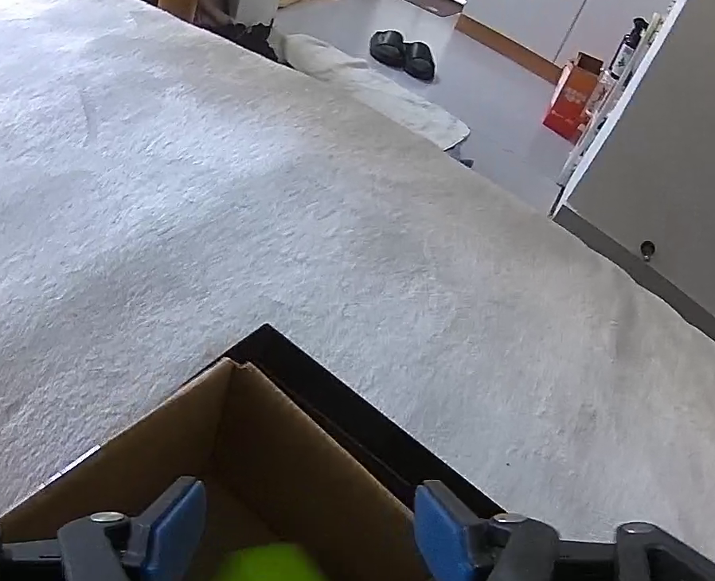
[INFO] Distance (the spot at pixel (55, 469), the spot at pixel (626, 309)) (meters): 0.520
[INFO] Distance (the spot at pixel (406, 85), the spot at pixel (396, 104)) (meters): 0.225
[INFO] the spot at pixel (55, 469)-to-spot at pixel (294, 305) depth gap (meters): 0.149
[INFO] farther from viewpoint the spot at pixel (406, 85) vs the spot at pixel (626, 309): spot at pixel (406, 85)
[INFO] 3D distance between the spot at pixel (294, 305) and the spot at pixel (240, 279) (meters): 0.042
